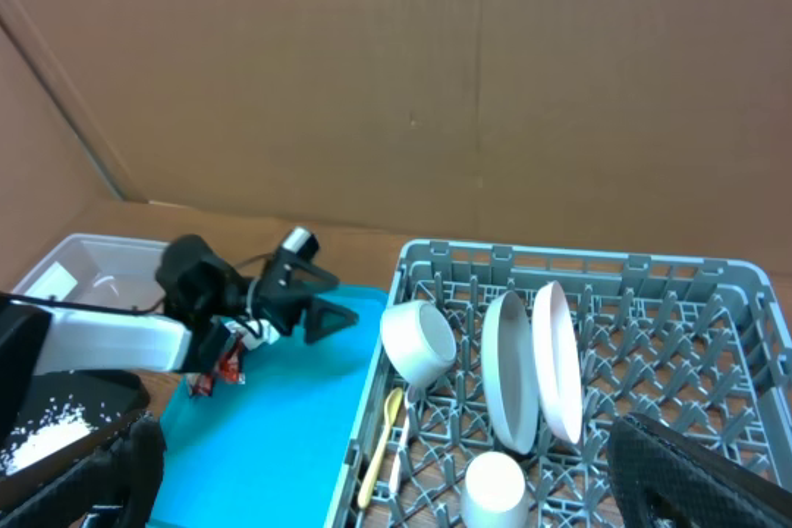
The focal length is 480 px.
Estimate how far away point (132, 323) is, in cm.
49.2
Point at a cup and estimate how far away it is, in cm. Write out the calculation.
Pixel: (415, 330)
Opposite edges: (400, 304), (437, 378)
Apparent span = √((437 - 400)² + (378 - 304)²) = 83 px
Actual span ≈ 10.3 cm
Depth = focal length · actual span / apparent span = 480 · 10.3 / 83 = 59.6 cm
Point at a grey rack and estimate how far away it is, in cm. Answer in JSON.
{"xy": [690, 361], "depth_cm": 63.4}
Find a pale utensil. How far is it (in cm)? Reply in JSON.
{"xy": [393, 401], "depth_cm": 63.2}
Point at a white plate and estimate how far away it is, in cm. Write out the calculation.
Pixel: (503, 383)
Opposite edges: (500, 297), (517, 450)
Apparent span = √((517 - 500)² + (450 - 297)²) = 154 px
Actual span ≈ 16.7 cm
Depth = focal length · actual span / apparent span = 480 · 16.7 / 154 = 52.1 cm
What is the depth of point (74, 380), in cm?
77.1
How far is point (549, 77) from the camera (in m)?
0.615
